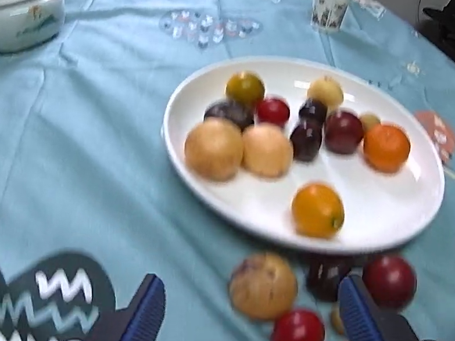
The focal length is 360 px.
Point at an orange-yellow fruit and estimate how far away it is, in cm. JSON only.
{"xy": [318, 210], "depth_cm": 23.7}
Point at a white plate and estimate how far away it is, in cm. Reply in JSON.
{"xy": [390, 221], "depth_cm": 28.2}
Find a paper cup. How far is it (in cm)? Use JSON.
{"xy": [332, 6], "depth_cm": 54.1}
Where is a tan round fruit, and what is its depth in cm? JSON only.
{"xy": [214, 149], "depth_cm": 26.5}
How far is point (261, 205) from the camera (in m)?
0.275
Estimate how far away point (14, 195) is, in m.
0.248
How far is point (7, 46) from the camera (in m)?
0.394
